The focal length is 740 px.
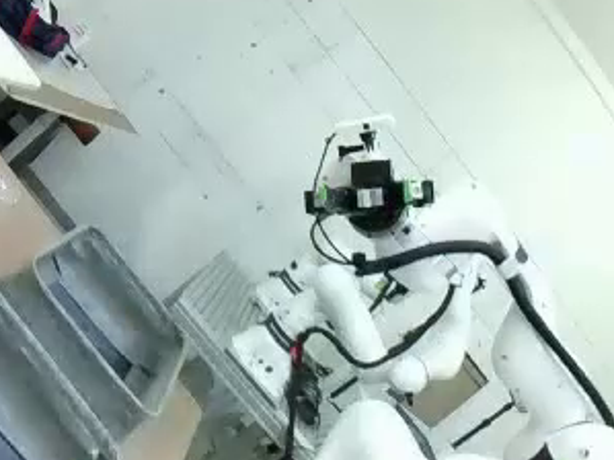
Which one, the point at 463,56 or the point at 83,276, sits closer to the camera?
the point at 83,276

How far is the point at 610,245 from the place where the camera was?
3588 mm

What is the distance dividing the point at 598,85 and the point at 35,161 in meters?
2.89

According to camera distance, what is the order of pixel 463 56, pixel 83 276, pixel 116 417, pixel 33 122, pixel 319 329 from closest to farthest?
pixel 116 417
pixel 83 276
pixel 319 329
pixel 33 122
pixel 463 56

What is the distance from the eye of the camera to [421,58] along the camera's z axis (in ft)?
11.63

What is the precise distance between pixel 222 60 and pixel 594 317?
2.29 m

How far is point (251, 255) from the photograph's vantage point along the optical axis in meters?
3.76

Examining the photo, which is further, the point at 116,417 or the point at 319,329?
the point at 319,329

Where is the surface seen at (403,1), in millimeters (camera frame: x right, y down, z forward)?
(473, -1119, 3511)

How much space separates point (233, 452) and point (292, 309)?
2.079ft

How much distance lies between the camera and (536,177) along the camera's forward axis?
3575 millimetres

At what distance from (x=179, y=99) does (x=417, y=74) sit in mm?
1184

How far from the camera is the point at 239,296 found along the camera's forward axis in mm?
2650

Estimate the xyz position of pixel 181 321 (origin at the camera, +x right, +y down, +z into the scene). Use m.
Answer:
(-0.334, 0.243, 1.961)

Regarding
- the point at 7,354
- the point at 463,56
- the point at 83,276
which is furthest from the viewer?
the point at 463,56

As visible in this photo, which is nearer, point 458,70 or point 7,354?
point 7,354

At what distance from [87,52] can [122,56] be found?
0.629 feet

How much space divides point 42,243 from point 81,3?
9.661 ft

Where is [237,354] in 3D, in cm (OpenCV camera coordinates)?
(-19.3, 34.3, 204.0)

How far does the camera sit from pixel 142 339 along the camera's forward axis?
102.3cm

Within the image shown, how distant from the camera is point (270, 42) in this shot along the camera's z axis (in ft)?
11.82

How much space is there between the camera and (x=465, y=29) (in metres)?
3.50

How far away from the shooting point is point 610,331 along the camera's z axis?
365.3 centimetres
